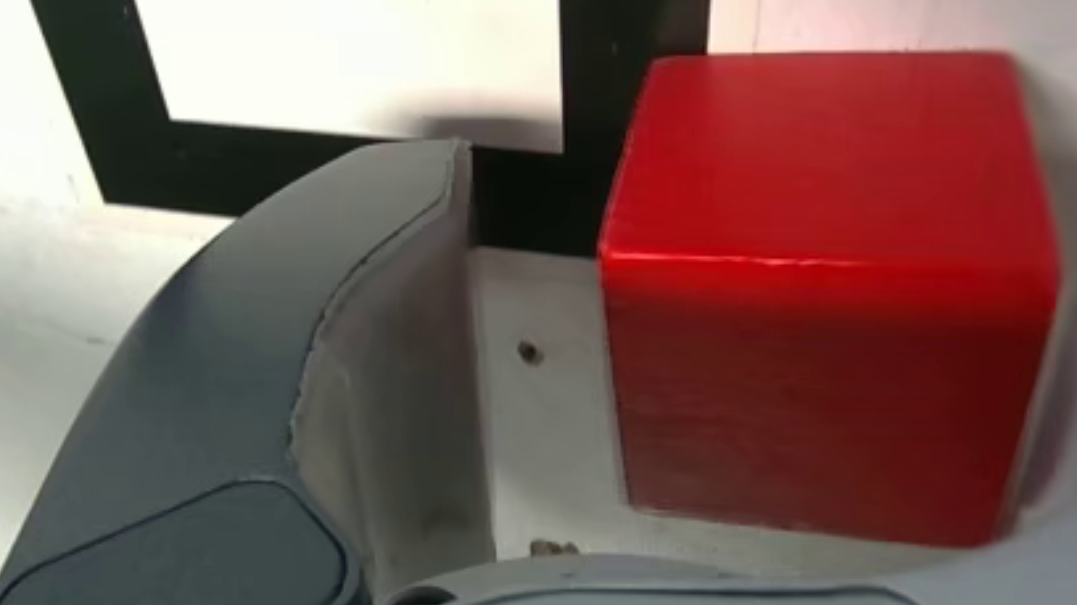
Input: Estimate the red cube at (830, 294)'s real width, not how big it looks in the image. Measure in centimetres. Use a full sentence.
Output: The span of the red cube at (830, 294) from edge to edge is 3.9 cm.
